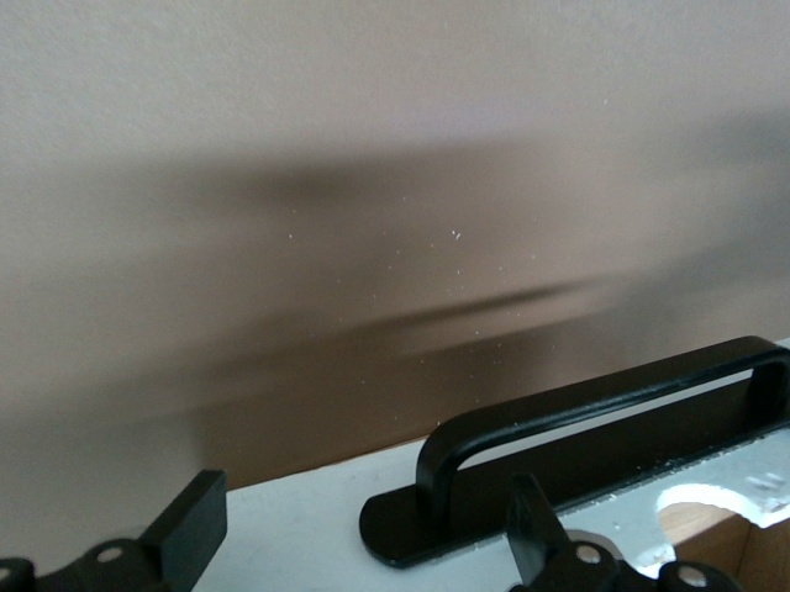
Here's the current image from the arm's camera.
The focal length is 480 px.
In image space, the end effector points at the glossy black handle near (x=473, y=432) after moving up.
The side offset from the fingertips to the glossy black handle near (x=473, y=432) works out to 1.5 in to the right.
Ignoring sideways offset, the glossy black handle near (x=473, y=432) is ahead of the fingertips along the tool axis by 0.3 in.
